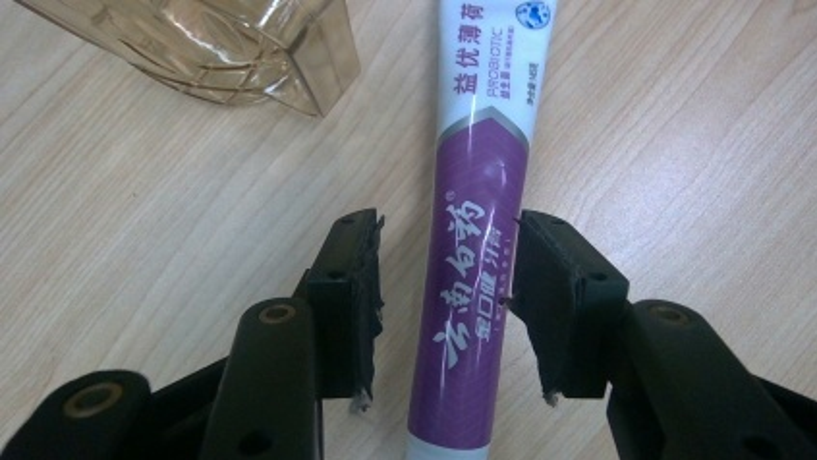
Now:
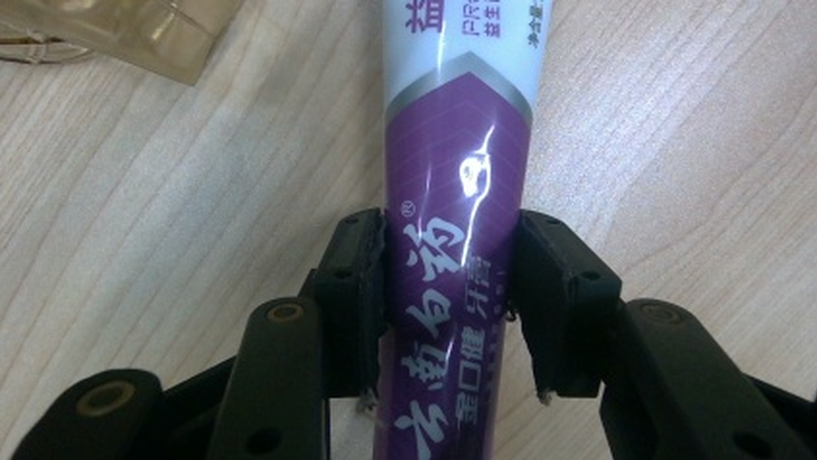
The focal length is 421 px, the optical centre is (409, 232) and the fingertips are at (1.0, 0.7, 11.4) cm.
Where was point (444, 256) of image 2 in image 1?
[472, 225]
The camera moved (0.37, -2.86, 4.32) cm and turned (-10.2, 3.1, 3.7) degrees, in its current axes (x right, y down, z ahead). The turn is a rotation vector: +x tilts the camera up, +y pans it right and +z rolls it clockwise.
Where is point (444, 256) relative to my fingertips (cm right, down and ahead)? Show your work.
In image 1: (472, 225)
Lens distortion: small
With the camera's turn undone = (472, 225) rotated by (10.2, -3.1, -3.7) degrees = (447, 146)
Parallax in y = 146 - 256 = -110 px
Pixels from centre = 146 - 232 = -86 px
Depth = (focal length · move down - pixels from centre · move ahead) / parallax = (421 · (-2.86) - (-86) · 4.32) / (-110) = (-1204.06 - (-371.52)) / (-110) = -832.54 / (-110) = 7.6 cm
Right of the camera = (x - centre x) · depth / focal length = (444 - 409) · 7.6 / 421 = 0.6 cm
Down from the camera = (y - centre y) · depth / focal length = (256 - 232) · 7.6 / 421 = 0.4 cm
Offset = (right, down, depth) - fingertips = (0.6, 0.4, 7.6) - (1.0, 0.7, 11.4) = (-0.4, -0.3, -3.8) cm
Between the fingers? maybe
